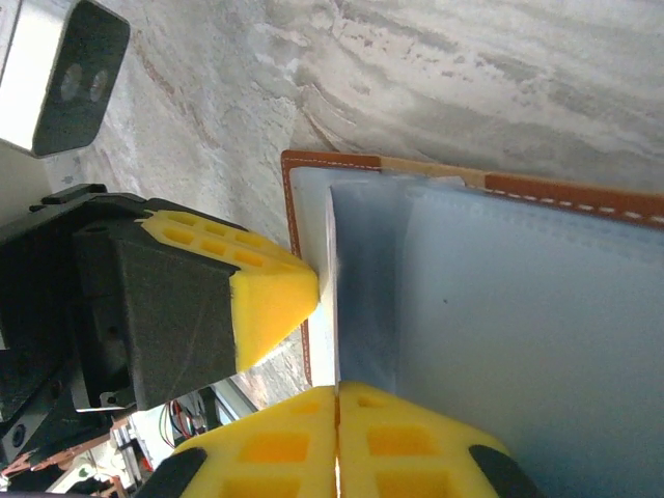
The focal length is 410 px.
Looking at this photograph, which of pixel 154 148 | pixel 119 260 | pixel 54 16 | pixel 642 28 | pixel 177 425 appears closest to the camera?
pixel 642 28

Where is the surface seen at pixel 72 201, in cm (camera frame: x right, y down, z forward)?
(-9.0, -1.7, 13.9)

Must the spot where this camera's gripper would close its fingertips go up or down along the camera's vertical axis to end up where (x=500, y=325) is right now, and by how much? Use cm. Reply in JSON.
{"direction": "up", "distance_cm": 1.8}

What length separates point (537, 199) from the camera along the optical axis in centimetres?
8.5

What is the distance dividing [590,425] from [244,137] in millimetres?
158

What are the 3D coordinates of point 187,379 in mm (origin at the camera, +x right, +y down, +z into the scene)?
(-46, 41, 128)

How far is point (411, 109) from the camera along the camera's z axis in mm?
106

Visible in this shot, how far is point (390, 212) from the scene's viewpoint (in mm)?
116

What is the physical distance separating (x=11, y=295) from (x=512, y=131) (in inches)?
4.78

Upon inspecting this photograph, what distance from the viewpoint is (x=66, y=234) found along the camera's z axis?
12.1 cm

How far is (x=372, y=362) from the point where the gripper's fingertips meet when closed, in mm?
42

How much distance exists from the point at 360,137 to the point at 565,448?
96mm

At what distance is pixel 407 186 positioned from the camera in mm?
110

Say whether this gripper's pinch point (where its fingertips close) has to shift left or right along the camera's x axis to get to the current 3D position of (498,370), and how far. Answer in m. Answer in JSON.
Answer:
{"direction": "right", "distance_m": 0.039}

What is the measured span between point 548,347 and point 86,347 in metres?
0.132

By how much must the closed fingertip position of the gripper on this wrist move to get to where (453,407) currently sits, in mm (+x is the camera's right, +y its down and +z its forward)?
(33, 9, 20)

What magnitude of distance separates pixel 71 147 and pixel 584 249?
13.8 centimetres

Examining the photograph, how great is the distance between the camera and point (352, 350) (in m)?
0.134

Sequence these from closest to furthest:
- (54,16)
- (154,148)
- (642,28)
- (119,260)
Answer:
1. (642,28)
2. (54,16)
3. (119,260)
4. (154,148)

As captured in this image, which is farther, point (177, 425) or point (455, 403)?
point (177, 425)

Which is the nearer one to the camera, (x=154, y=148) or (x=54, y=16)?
(x=54, y=16)

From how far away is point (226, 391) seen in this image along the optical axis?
0.308 metres

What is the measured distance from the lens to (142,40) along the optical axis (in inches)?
9.45

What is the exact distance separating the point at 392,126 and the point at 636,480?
3.79 inches

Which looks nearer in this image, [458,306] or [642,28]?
[642,28]

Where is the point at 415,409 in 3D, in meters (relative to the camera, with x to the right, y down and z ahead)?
(0.015, 0.030, 0.076)

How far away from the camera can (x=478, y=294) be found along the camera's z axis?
0.323 ft
